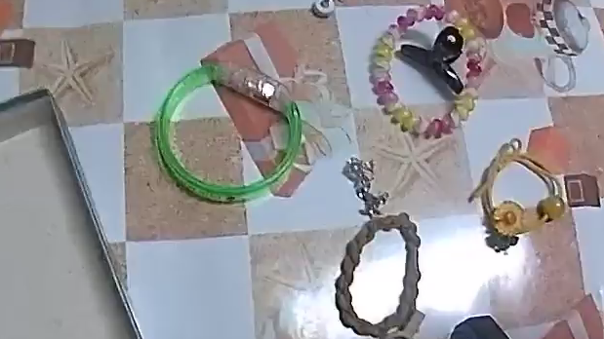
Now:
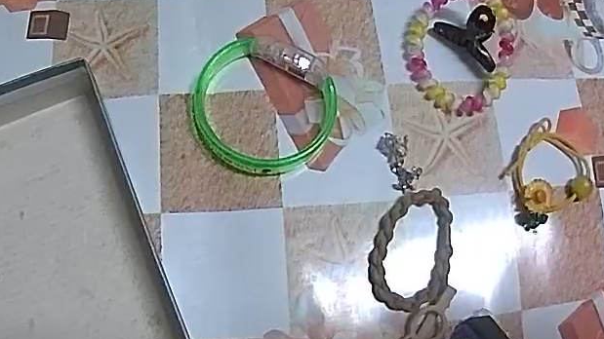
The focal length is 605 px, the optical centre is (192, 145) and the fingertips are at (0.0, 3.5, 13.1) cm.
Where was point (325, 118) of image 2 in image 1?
[290, 143]
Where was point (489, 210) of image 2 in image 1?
[459, 233]
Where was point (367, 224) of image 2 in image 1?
[334, 250]
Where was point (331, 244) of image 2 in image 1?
[297, 269]
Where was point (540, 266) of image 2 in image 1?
[511, 287]
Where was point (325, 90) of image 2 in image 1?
[290, 115]
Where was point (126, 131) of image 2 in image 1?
[91, 160]
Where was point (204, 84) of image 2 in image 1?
[168, 111]
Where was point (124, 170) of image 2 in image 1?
[89, 199]
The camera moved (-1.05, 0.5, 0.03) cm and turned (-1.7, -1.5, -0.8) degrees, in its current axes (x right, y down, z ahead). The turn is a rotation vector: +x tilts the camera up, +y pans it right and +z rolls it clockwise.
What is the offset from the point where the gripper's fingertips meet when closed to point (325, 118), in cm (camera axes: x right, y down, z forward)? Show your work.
Same point in image 1: (290, 143)
Lens distortion: too large to triangulate
Depth ≈ 31.3 cm
Right of the camera = (x − centre x) × depth / focal length = (325 − 192) × 31.3 / 605 = 6.9 cm
Down from the camera = (y − centre y) × depth / focal length = (118 − 145) × 31.3 / 605 = -1.4 cm
From the fingertips = (right, down, depth) − fingertips = (6.9, -1.4, 31.3) − (0.0, 3.5, 13.1) = (6.9, -4.9, 18.2) cm
Between the fingers? no
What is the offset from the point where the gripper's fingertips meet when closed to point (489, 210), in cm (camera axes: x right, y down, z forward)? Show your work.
Same point in image 1: (459, 233)
Lens distortion: too large to triangulate
Depth ≈ 29.7 cm
Right of the camera ≈ 16.0 cm
Down from the camera ≈ 3.5 cm
From the fingertips = (right, down, depth) − fingertips = (16.0, 3.5, 29.7) − (0.0, 3.5, 13.1) = (16.0, 0.0, 16.6) cm
Between the fingers? no
